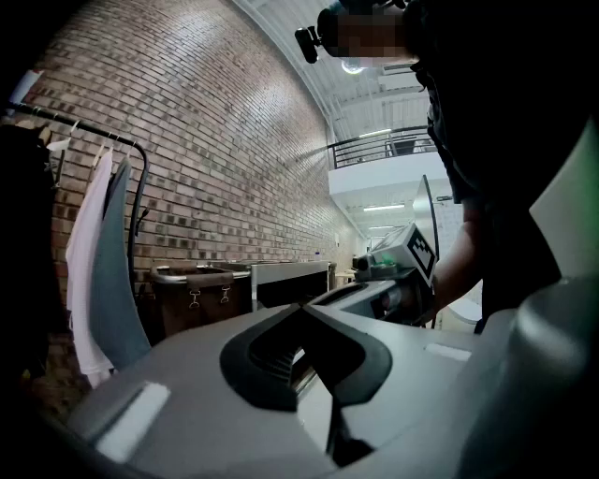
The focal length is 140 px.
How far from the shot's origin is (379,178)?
8.716 feet

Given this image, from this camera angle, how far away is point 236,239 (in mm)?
998

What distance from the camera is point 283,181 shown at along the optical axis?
158.9 cm

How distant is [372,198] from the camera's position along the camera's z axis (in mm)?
3274

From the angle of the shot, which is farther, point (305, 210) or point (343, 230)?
point (343, 230)

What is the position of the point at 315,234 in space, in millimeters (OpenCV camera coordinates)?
(259, -63, 2328)

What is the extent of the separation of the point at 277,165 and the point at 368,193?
7.768 feet

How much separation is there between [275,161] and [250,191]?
59.2 cm

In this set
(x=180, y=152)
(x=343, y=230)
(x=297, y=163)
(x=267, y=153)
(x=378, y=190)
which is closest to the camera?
(x=180, y=152)

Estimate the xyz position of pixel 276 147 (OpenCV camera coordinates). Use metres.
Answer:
(-0.280, -1.079, 1.497)

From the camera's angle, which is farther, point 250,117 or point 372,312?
point 250,117

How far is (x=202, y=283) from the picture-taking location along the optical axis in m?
0.366

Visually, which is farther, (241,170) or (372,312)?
(241,170)

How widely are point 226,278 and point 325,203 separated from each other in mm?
2659

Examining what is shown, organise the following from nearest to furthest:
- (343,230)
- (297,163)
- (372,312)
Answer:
(372,312) < (297,163) < (343,230)

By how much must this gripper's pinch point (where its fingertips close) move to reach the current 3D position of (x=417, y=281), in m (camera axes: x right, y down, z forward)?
(0.125, -0.005, 0.019)

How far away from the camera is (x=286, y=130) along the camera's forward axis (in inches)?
68.22

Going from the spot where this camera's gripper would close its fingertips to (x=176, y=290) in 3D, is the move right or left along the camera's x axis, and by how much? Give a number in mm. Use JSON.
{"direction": "left", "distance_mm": 364}

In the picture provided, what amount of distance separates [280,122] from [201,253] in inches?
74.93

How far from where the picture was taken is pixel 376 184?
2.678 m

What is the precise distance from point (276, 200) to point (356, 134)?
417.1cm

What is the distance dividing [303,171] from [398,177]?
2.044 metres

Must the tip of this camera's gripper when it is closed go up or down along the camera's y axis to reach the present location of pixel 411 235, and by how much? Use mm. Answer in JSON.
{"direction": "up", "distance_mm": 57}

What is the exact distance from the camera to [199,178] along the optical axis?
755mm

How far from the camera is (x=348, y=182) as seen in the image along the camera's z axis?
9.669ft

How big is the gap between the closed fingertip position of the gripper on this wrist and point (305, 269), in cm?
75.0

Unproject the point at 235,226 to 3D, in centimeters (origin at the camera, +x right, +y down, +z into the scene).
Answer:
(-48.3, -8.4, 99.8)
